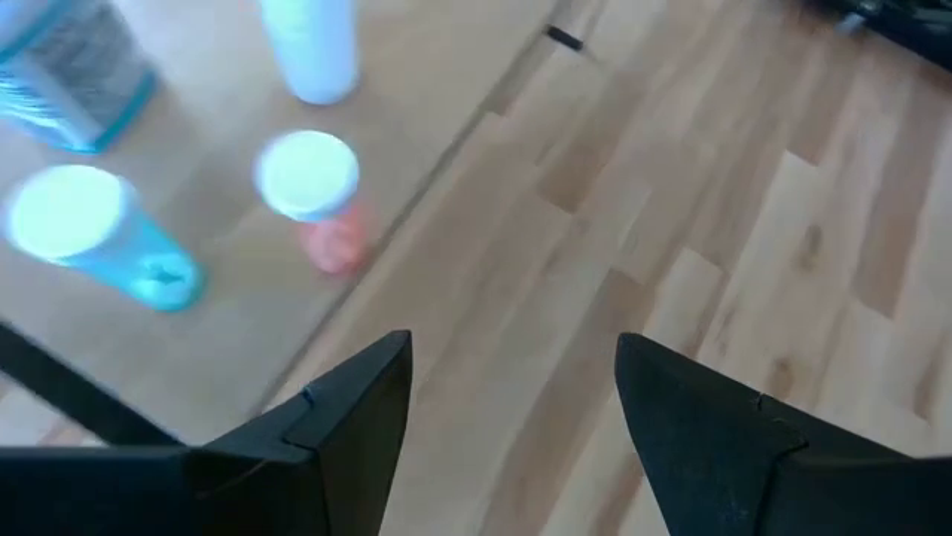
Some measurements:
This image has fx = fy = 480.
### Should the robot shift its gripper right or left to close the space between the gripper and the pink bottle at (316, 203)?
left

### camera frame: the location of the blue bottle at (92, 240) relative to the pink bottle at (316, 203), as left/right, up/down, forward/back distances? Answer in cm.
left 5.4, down 1.1 and back 1.2

